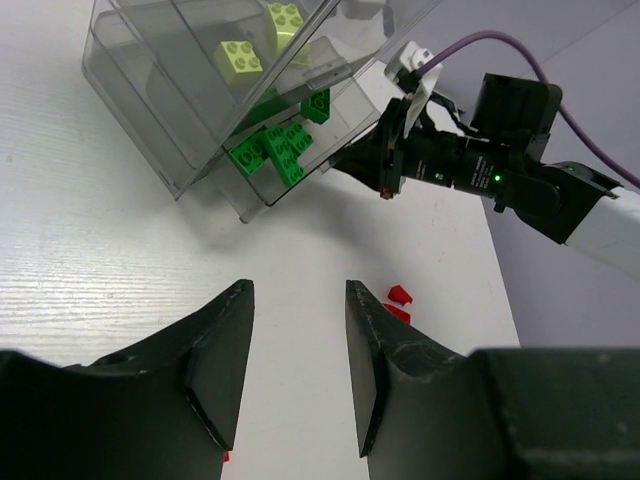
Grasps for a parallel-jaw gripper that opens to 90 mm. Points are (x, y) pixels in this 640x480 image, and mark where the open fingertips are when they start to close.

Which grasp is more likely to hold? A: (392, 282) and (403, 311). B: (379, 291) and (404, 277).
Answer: A

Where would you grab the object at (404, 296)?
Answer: [[379, 289], [415, 302]]

